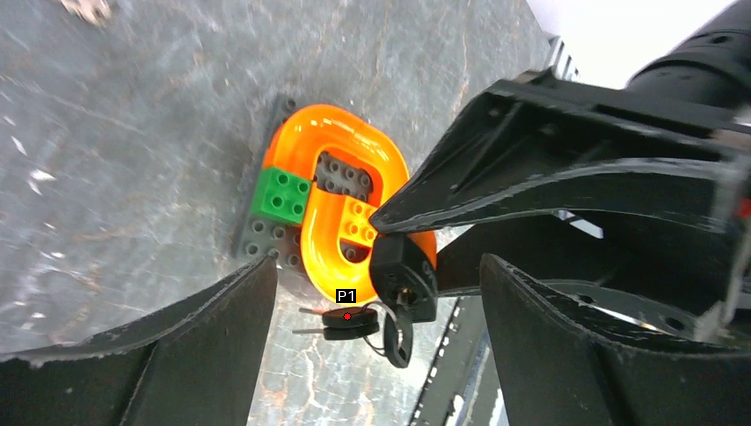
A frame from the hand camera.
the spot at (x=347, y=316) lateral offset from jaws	12 mm left.
